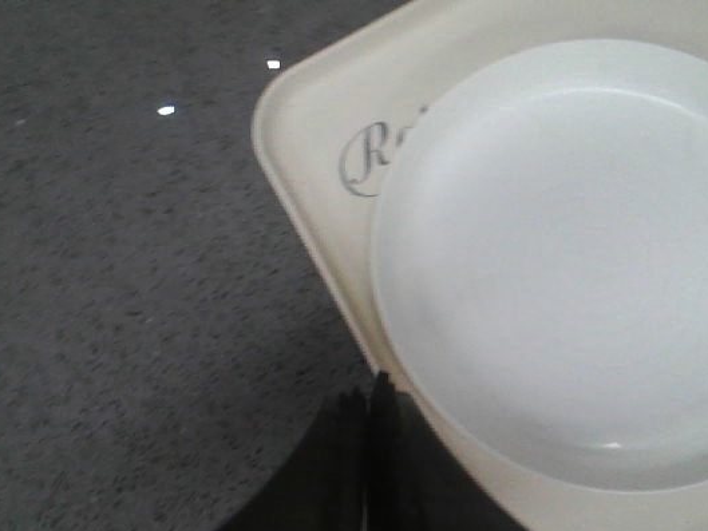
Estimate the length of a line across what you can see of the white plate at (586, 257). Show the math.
Physical span ≈ 18.5 cm
Edge pixels: (585, 40), (585, 484)
Apparent span = 484 - 40 = 444 px
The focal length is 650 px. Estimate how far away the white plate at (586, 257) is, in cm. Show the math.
Depth = focal length * physical span / apparent span = 650 * 18.5 / 444 = 27.1 cm
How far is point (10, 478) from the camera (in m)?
0.289
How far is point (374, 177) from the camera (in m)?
0.305
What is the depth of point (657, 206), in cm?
28.7
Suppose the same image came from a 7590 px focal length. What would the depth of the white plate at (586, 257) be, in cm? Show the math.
Depth = focal length * physical span / apparent span = 7590 * 18.5 / 444 = 316.2 cm
